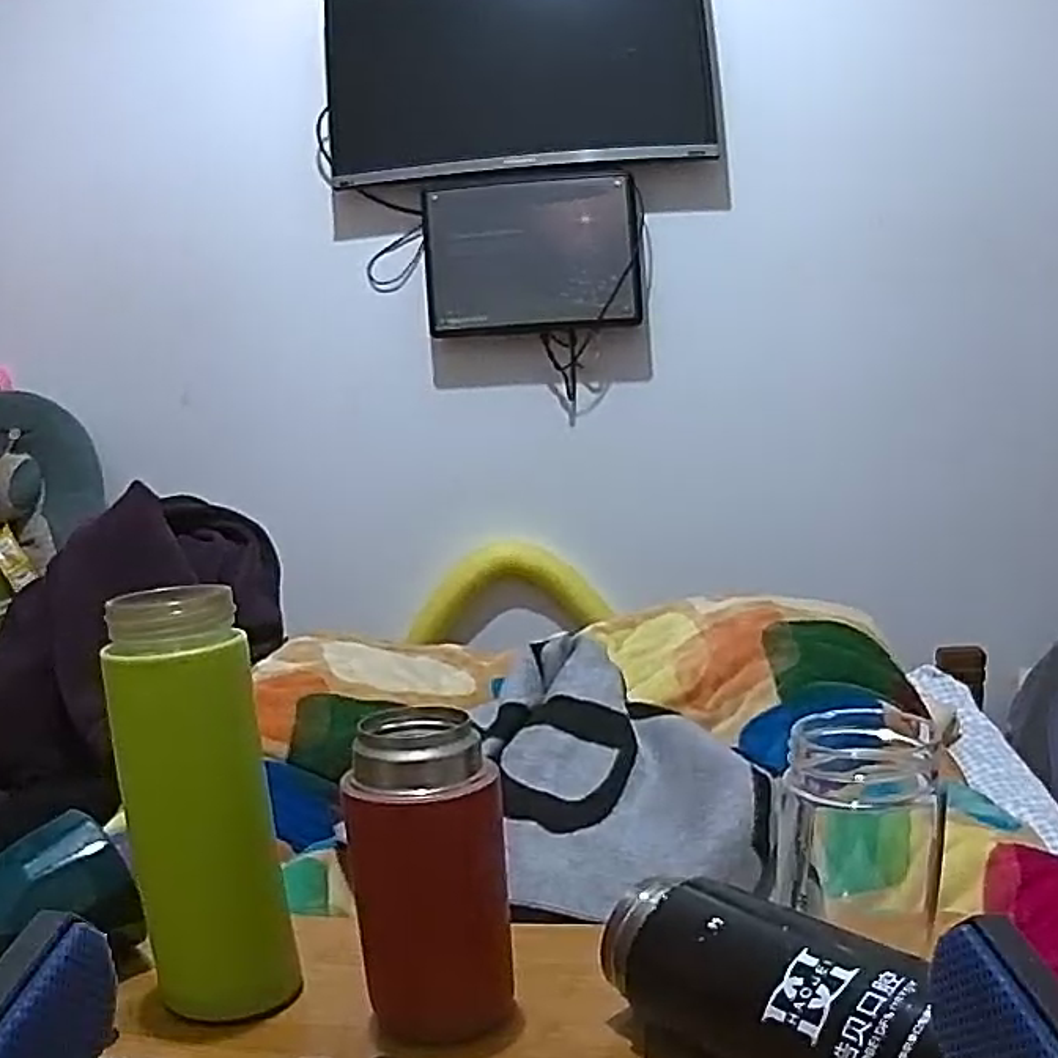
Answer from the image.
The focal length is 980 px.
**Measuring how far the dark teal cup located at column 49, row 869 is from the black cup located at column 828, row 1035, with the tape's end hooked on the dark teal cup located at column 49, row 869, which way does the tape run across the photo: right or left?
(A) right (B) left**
(A) right

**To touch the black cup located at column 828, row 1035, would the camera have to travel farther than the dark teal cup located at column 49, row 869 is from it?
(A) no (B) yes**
(A) no

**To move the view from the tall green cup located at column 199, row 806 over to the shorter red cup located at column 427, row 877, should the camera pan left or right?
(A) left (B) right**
(B) right

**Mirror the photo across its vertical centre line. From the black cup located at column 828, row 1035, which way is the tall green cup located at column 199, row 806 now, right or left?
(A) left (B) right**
(B) right

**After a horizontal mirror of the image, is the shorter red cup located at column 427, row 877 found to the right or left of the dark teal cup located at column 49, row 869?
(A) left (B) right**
(A) left

